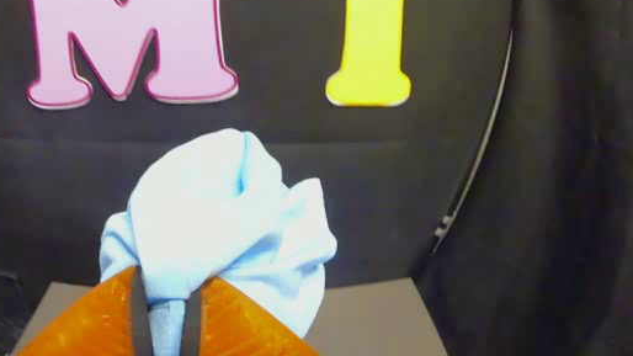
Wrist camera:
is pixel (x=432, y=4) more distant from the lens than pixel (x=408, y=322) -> Yes.
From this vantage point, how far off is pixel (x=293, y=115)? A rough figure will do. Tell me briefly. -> The z-distance from the camera to pixel (x=293, y=115) is 68 centimeters.
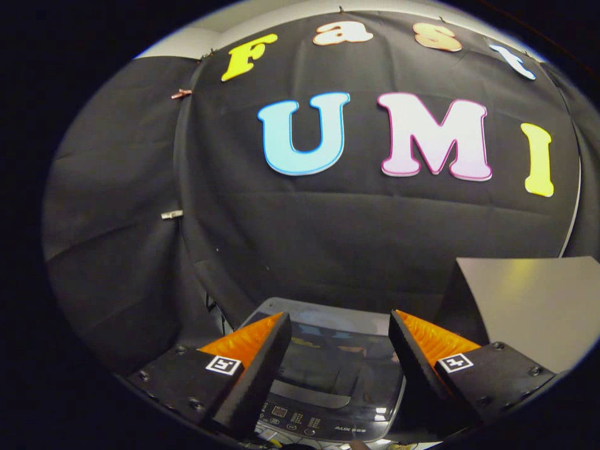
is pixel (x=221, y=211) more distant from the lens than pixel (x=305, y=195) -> Yes.
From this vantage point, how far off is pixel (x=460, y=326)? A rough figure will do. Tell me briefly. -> The z-distance from the camera to pixel (x=460, y=326) is 16 centimeters.
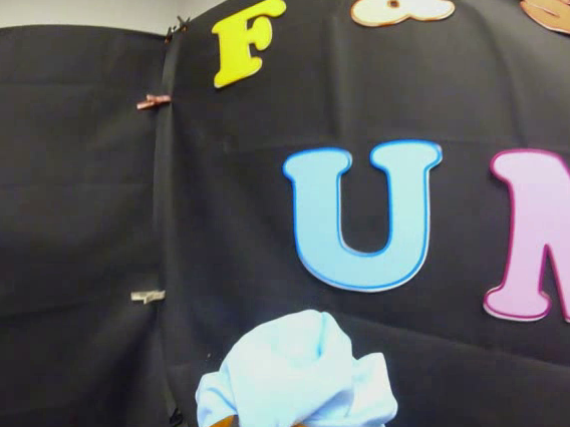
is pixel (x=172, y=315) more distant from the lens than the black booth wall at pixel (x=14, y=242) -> Yes.
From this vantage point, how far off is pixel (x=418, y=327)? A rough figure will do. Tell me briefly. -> The z-distance from the camera to pixel (x=418, y=327) is 55 centimeters.
